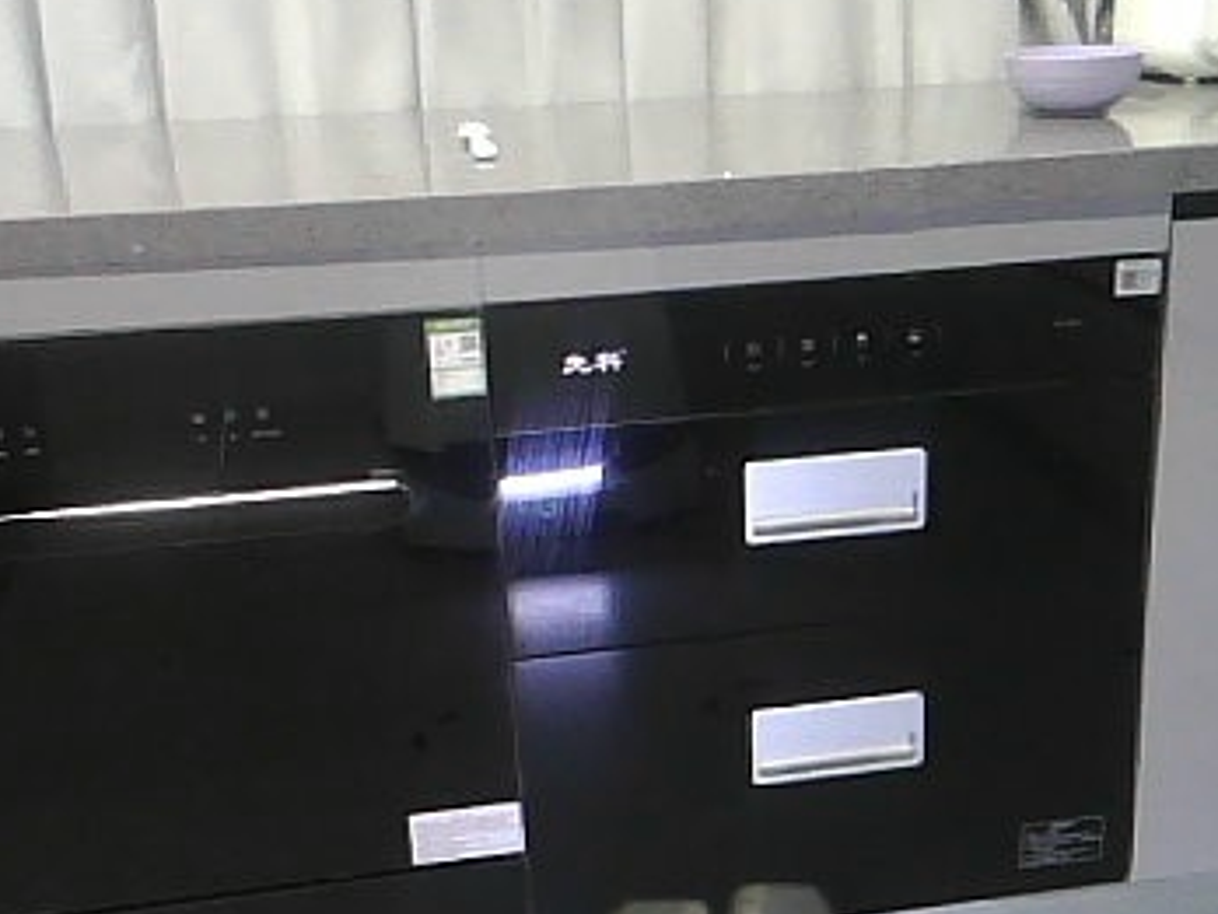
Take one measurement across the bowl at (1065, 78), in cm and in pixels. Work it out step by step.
Physical size ≈ 11.9 cm
Opposite edges: (1009, 78), (1139, 78)
Apparent size = 1139 − 1009 = 130 px
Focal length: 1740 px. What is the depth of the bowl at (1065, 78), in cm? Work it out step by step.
Distance from the camera = focal length × physical size ÷ apparent size = 1740 × 11.9 ÷ 130 = 159.3 cm
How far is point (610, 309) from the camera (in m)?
1.421
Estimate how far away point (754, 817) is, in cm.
162.4
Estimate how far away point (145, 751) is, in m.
1.470
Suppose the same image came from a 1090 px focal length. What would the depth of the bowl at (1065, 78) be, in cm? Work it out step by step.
Distance from the camera = focal length × physical size ÷ apparent size = 1090 × 11.9 ÷ 130 = 99.8 cm
